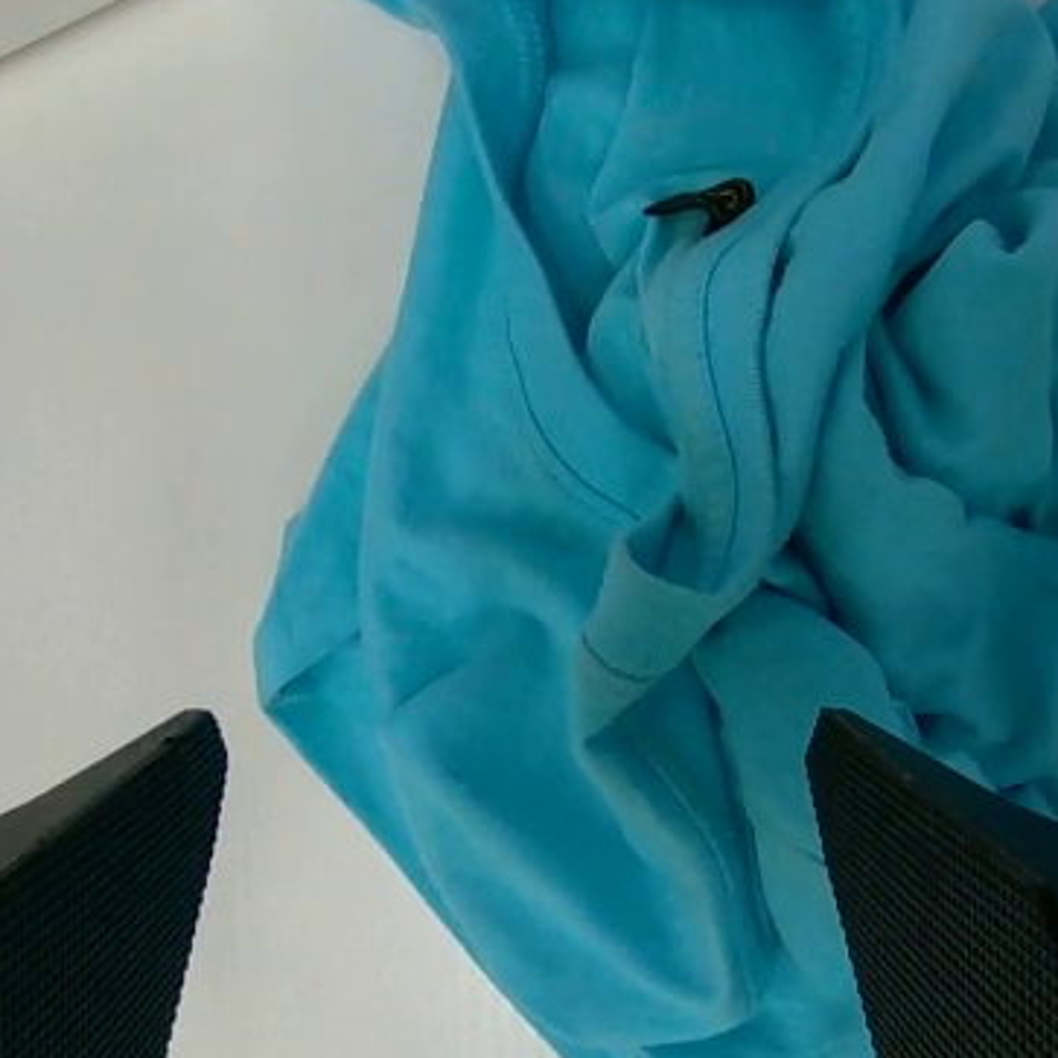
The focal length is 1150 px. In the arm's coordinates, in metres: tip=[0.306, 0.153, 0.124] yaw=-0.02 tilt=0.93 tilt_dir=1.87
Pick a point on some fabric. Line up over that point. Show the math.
Fabric: pixel (1018, 444)
Where the gripper would land: (611, 703)
Offset right in the picture: about 0.062 m
Offset up in the picture: about 0.042 m
Picture right, in the arm's axes = (cos(yaw), sin(yaw)) = (cos(-0.02), sin(-0.02)) = (1.000, -0.020)
Picture up, in the arm's axes = (-sin(yaw), cos(yaw)) = (0.020, 1.000)
Move = offset right * picture right + offset up * picture up = 0.062 * (1.000, -0.020) + 0.042 * (0.020, 1.000) = (0.063, 0.041) m
New position = tip + move = (0.306, 0.153) + (0.063, 0.041) = (0.369, 0.194) m
Length of the move = sqrt(0.063^2 + 0.041^2) = 0.075 m
Lined up already (within 0.02 m)? 0.075 >= 0.02, so no
